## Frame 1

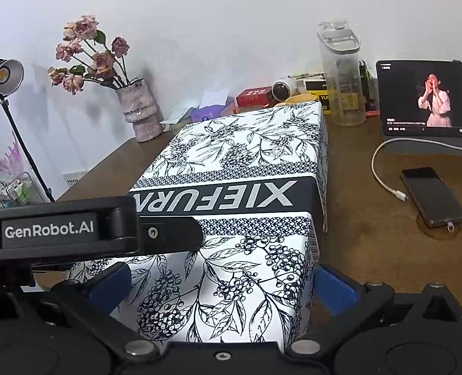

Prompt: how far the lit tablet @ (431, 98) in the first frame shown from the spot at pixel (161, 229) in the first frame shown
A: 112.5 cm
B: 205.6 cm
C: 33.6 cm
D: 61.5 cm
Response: D

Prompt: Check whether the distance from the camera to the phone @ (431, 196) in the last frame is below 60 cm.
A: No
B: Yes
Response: B

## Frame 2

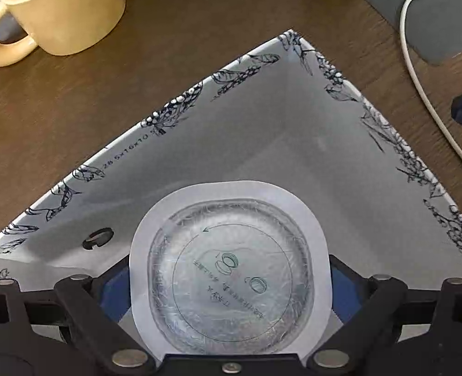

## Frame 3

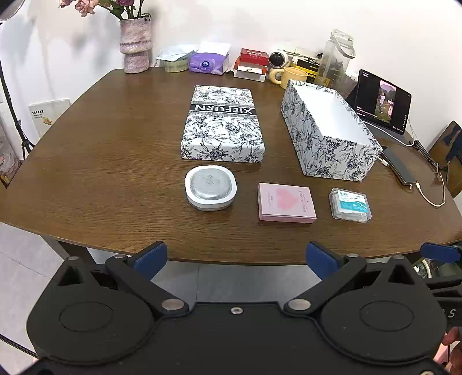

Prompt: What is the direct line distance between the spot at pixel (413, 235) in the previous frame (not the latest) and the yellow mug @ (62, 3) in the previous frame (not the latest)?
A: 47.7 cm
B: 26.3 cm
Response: B

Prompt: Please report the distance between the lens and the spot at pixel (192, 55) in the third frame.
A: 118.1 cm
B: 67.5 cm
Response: B

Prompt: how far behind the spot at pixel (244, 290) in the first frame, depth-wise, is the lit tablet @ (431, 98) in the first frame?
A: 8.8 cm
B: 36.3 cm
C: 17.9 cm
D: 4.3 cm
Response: B

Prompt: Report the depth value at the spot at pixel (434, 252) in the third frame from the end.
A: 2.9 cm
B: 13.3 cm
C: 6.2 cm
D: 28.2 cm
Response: D

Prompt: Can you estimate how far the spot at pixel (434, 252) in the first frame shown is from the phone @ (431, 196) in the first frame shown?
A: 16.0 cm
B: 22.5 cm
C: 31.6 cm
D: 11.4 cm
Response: D

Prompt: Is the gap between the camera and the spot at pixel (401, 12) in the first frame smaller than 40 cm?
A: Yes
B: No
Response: B

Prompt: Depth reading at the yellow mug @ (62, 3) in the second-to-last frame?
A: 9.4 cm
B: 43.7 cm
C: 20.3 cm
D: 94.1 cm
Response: C

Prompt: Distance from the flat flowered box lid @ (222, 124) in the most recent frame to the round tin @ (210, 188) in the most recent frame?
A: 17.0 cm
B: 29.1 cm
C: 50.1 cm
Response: A

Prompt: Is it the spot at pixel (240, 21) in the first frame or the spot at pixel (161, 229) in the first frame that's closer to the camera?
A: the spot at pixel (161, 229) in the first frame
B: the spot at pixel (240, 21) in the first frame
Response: A

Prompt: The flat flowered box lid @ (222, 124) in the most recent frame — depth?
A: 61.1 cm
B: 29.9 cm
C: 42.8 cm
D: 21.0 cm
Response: C

